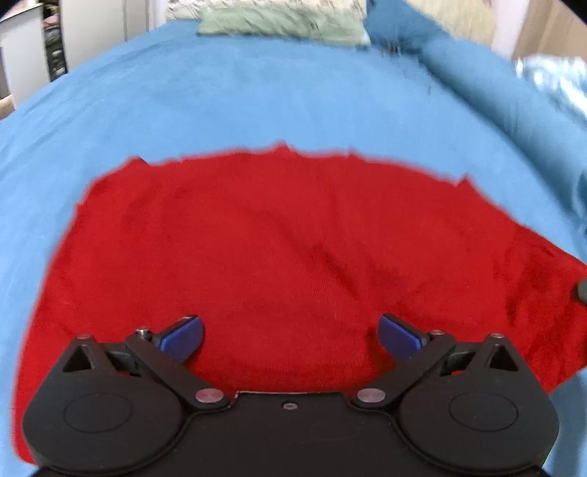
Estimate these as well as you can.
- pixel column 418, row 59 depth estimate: 82.3 centimetres
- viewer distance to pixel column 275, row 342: 14.5 centimetres
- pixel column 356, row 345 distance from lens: 14.9 centimetres
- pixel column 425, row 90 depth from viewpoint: 55.5 centimetres
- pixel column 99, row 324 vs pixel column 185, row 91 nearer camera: pixel column 99, row 324
